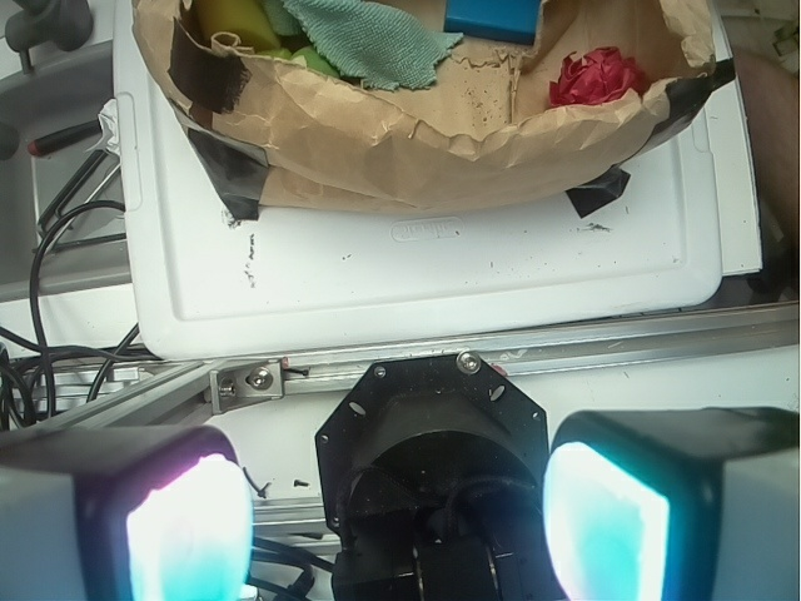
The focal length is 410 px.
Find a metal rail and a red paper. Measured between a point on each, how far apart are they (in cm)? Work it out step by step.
Metal rail: pixel (501, 352), depth ≈ 30.3 cm
Red paper: pixel (600, 78), depth ≈ 23.8 cm
Offset in the image plane ≈ 17.8 cm
Depth offset = 30.3 − 23.8 = 6.5 cm
Straight-line distance = √(offset in the image plane² + depth offset²) = √(17.8² + 6.5²) = 18.9 cm
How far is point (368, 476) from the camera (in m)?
0.22
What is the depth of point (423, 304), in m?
0.31
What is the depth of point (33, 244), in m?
0.41
